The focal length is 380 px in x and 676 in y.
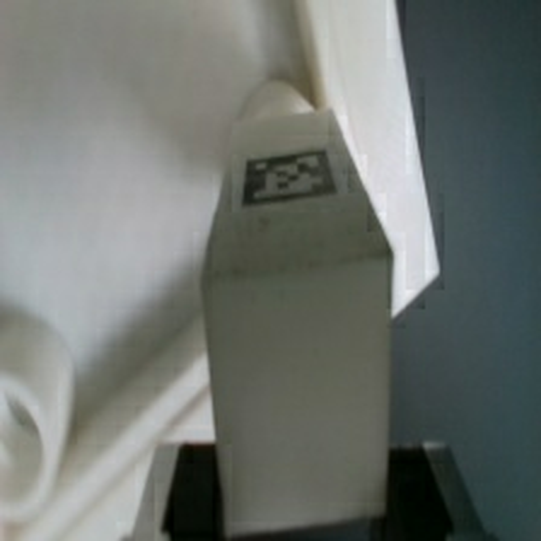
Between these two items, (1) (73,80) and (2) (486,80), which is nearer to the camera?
(1) (73,80)

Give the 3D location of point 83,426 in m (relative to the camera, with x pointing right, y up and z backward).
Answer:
(-0.074, -0.035, -0.149)

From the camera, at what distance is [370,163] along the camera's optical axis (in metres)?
0.14

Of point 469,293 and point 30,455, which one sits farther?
point 469,293

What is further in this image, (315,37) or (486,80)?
(486,80)

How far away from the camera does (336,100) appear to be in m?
0.13

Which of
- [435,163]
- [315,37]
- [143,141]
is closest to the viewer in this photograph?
[315,37]

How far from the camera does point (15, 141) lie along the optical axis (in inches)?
5.51

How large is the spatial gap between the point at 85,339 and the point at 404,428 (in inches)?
5.97

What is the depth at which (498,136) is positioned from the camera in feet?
0.56

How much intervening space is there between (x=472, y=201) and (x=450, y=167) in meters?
0.01

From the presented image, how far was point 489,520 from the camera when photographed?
0.708 feet

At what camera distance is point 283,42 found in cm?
14.7

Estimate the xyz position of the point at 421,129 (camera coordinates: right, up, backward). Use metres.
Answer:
(0.063, 0.033, -0.165)

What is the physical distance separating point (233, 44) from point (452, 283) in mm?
119

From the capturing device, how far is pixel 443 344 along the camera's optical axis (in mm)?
188

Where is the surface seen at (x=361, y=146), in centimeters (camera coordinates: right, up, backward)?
(3.0, 2.4, -13.3)

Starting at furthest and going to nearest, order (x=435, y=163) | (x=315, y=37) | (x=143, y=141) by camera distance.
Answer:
(x=435, y=163), (x=143, y=141), (x=315, y=37)

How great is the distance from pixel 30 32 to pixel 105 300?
0.06m

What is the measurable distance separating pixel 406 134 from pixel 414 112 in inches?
1.28

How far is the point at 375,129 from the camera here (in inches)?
5.22

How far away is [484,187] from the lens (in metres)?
0.17
